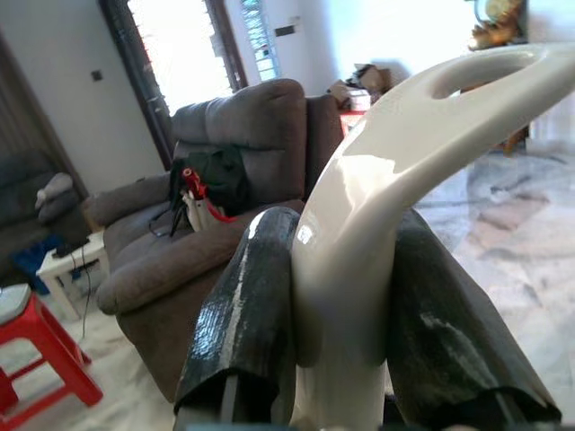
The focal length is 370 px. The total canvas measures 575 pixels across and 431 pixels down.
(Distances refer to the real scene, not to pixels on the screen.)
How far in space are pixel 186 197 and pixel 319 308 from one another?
120.2 cm

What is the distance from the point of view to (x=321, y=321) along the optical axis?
0.066 meters

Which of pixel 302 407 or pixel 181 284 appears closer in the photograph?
pixel 302 407

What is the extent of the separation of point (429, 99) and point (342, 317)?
42 millimetres

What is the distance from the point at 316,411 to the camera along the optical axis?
8.0cm

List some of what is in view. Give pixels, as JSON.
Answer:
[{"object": "dustpan handle", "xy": [395, 152]}]

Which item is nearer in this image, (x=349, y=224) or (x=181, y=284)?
(x=349, y=224)

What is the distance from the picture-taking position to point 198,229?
3.919 ft

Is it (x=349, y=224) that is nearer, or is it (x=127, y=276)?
(x=349, y=224)

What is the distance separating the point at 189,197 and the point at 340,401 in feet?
3.875

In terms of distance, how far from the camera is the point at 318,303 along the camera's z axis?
0.212ft

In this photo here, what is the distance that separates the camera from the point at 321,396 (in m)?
0.077

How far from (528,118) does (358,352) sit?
0.052 metres

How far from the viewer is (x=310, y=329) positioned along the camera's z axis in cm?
6.8

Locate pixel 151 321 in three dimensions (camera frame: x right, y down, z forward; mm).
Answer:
(-353, 280, 901)

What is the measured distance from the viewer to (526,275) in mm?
1231

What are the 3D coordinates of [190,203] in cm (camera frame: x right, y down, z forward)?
(-33.0, -2.0, 117.7)

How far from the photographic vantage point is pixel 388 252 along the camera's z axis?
2.44 inches
